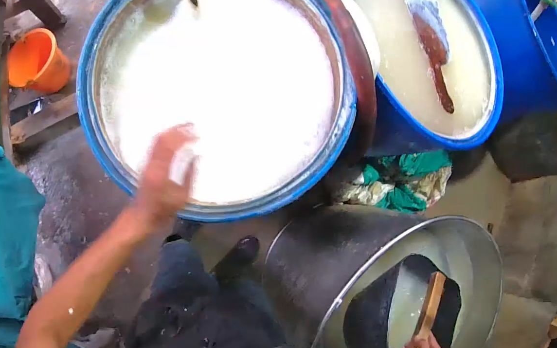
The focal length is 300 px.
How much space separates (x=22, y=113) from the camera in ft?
4.205

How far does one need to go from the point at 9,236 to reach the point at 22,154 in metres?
0.894

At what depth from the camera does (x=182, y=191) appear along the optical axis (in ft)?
1.280

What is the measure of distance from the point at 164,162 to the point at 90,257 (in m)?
0.165

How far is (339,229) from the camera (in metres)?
0.983

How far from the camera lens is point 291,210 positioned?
4.892 ft

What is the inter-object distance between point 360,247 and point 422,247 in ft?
0.772

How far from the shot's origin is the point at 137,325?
0.375m

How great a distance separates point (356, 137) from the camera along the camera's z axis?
0.758m

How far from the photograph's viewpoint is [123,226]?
365 millimetres

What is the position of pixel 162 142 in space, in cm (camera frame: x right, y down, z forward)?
(-15.6, -4.3, 38.1)

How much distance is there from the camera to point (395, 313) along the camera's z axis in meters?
0.609

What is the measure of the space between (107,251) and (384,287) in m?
0.559

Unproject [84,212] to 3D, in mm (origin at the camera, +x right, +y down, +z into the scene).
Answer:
(-954, 199, 1246)

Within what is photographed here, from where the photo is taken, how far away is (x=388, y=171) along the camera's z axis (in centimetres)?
134.9

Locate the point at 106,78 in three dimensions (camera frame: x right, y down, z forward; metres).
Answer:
(-0.382, -0.222, 0.568)
